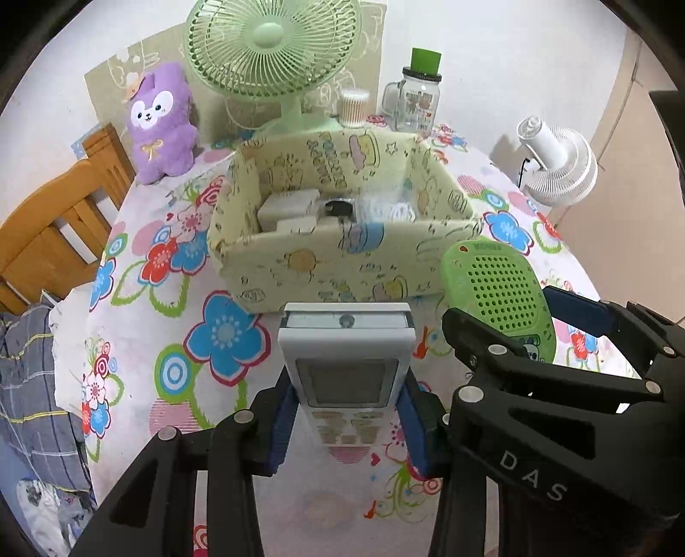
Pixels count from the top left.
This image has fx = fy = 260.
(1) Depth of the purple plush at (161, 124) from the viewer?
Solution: The depth is 11.0in.
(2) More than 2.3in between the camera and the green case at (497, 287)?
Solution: yes
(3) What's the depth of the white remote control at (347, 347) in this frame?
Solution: The white remote control at (347, 347) sits about 3.2in away.
